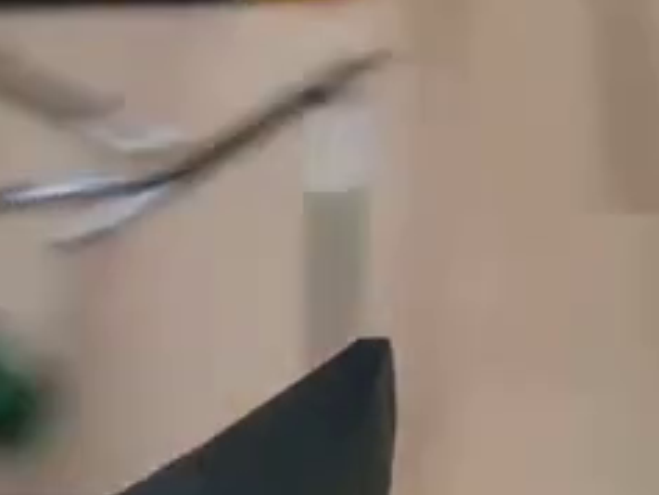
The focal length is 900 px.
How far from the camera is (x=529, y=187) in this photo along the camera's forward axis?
1.125 ft

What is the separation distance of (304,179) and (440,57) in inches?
3.12

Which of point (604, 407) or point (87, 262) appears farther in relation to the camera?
point (87, 262)

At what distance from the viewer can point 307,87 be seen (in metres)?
0.38

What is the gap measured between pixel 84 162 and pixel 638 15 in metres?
0.23

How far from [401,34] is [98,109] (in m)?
0.13

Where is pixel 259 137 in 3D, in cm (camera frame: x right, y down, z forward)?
(-2.5, -4.4, 37.3)

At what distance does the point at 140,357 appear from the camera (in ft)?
1.10

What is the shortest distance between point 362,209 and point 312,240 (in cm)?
2.2

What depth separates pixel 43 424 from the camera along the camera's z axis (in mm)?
327

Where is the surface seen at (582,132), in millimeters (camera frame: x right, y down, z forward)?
(102, -47, 351)

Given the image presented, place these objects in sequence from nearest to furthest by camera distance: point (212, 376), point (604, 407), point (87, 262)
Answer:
point (604, 407) → point (212, 376) → point (87, 262)

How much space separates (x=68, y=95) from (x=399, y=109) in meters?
0.14

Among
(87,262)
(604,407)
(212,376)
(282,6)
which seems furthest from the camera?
(282,6)

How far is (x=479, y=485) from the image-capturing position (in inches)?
11.57

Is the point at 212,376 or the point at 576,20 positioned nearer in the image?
the point at 212,376

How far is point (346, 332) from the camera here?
1.074 ft

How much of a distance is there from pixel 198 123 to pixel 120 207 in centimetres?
4.5

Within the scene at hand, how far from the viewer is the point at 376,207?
1.146 feet

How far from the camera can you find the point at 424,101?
1.211ft

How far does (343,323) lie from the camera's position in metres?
0.33

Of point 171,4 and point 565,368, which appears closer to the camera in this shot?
point 565,368

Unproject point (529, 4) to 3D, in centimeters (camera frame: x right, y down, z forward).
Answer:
(8.7, -10.6, 38.5)
